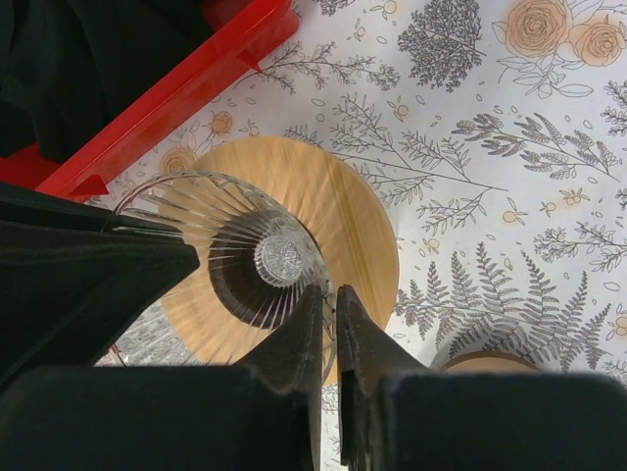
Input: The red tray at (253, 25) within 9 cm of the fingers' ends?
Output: Nope
